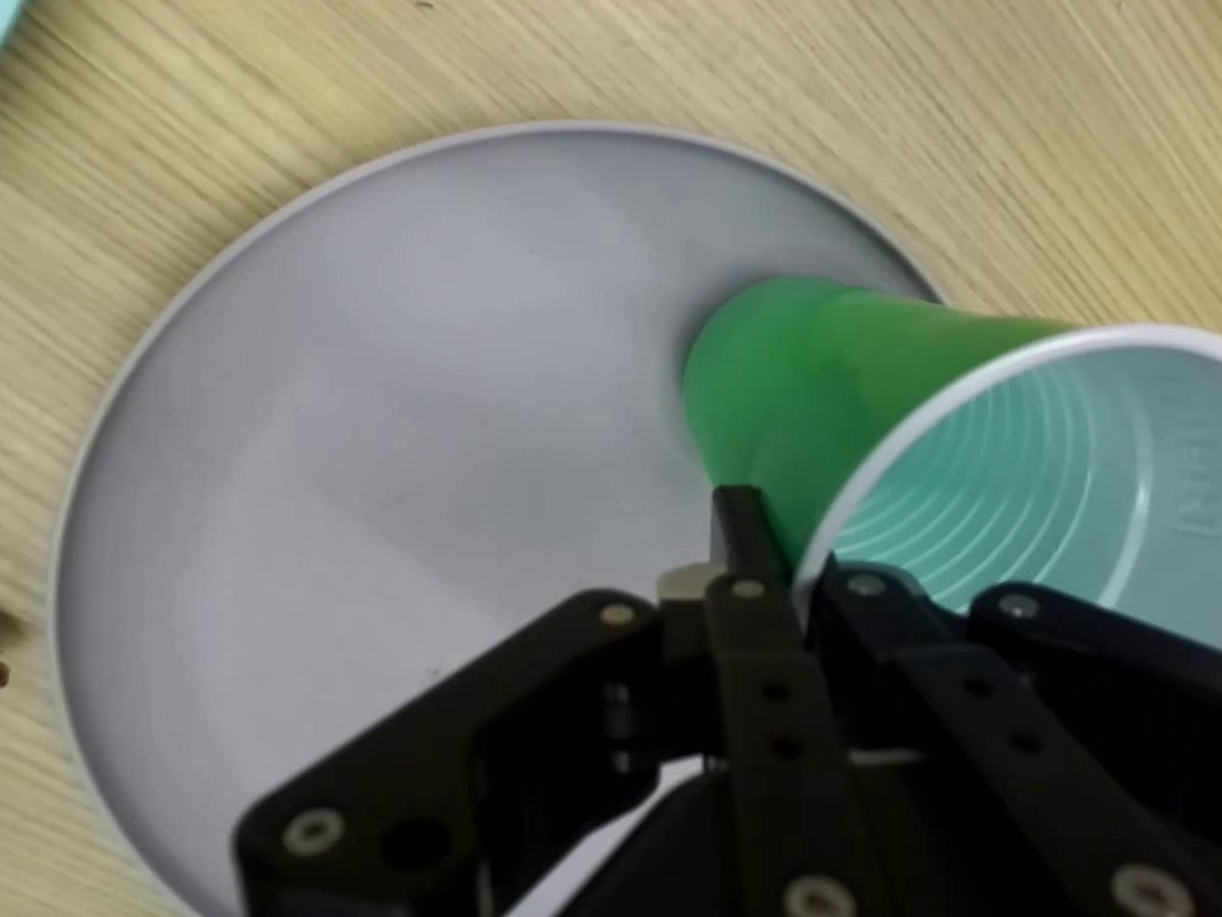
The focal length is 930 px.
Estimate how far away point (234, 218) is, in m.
0.22
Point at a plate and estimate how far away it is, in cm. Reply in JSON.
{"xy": [390, 460], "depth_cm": 24.2}
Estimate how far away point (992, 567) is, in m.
0.20
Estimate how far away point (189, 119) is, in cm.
21.0
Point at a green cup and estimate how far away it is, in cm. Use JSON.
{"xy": [983, 450], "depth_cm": 20.5}
